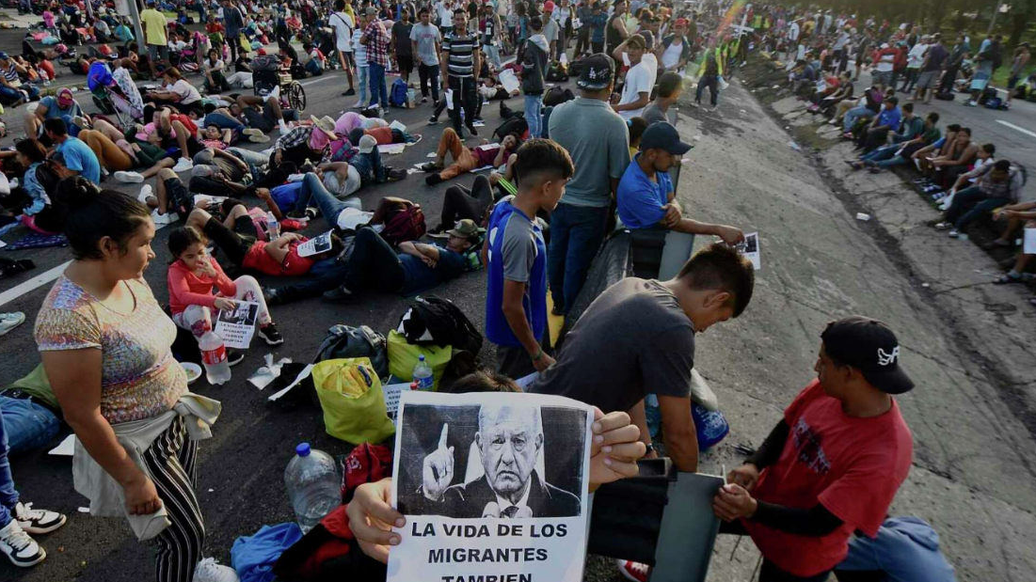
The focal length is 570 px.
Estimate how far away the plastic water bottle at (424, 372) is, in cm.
440.6
